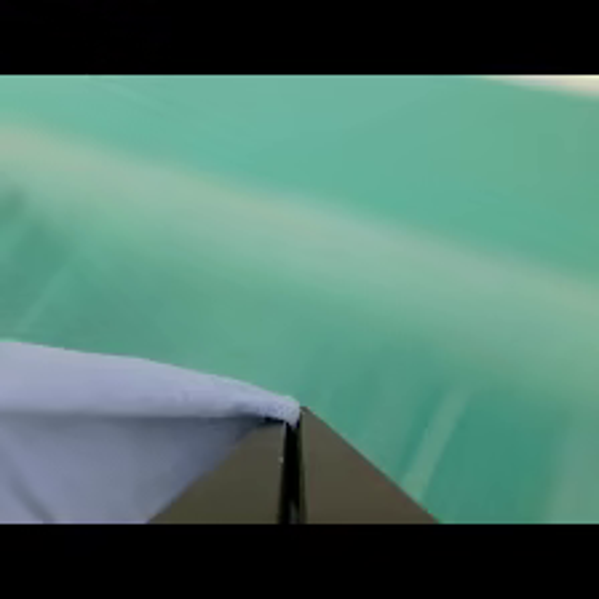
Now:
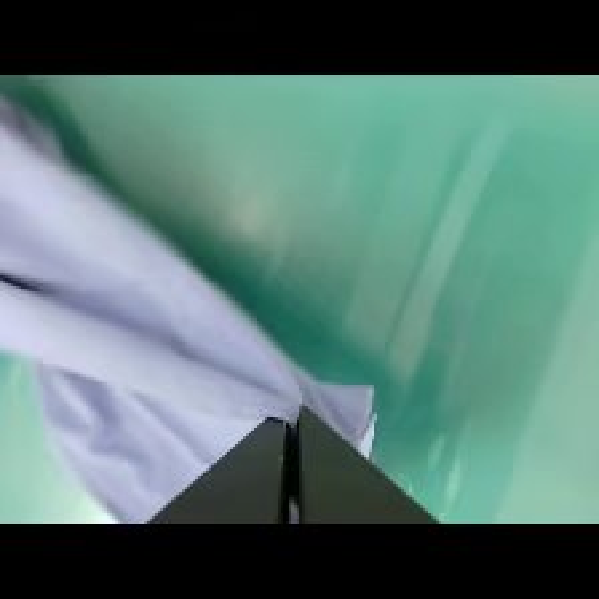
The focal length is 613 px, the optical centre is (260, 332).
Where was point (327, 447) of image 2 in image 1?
on the gripper
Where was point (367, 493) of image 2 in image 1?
on the gripper
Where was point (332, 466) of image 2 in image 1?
on the gripper
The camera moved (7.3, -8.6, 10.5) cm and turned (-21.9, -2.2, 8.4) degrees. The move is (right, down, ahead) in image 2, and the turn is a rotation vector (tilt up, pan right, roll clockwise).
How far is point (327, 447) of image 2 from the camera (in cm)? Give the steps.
In image 1: it moves with the camera, so can't triangulate
Depth by eye ≈ 13.8 cm
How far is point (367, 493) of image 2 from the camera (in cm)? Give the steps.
In image 1: it moves with the camera, so can't triangulate
Depth by eye ≈ 11.6 cm
